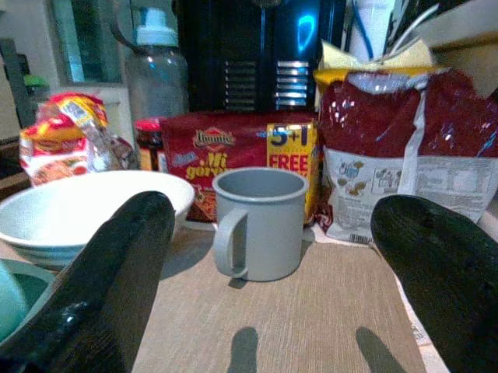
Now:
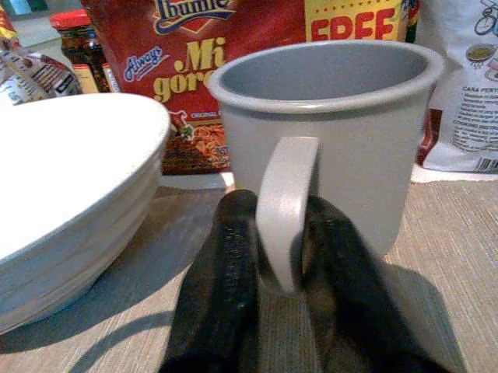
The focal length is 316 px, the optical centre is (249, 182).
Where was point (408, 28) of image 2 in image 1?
[319, 162]
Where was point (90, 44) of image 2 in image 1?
[154, 140]
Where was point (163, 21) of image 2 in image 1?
[198, 142]
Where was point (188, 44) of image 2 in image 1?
[209, 153]
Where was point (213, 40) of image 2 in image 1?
[221, 153]
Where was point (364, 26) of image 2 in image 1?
[294, 160]
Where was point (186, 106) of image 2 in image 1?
[202, 183]
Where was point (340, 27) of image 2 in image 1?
[283, 159]
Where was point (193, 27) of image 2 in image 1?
[212, 146]
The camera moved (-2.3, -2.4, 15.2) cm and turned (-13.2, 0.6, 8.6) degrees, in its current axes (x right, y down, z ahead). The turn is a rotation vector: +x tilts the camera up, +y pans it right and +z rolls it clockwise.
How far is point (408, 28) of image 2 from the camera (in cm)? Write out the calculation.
Same point in image 1: (319, 162)
Lens distortion: small
Without the rotation = (319, 162) rotated by (13.2, -0.6, -8.6) degrees = (309, 76)
Disparity in x = 309 - 408 = -99 px
Pixels from centre = 309 - 249 = 60 px
Depth = (focal length · move right - pixels from centre · move ahead) / disparity = (316 · (-2.3) - 60 · 15.2) / (-99) = (-726.8 - 912) / (-99) = -1638.8 / (-99) = 16.6 cm
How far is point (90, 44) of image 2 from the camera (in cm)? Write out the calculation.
Same point in image 1: (154, 140)
Lens distortion: small
Without the rotation = (154, 140) rotated by (13.2, -0.6, -8.6) degrees = (134, 78)
Disparity in x = 134 - 90 = 44 px
Pixels from centre = 134 - 249 = -115 px
Depth = (focal length · move right - pixels from centre · move ahead) / disparity = (316 · (-2.3) - (-115) · 15.2) / 44 = (-726.8 - (-1748)) / 44 = 1021.2 / 44 = 23.2 cm
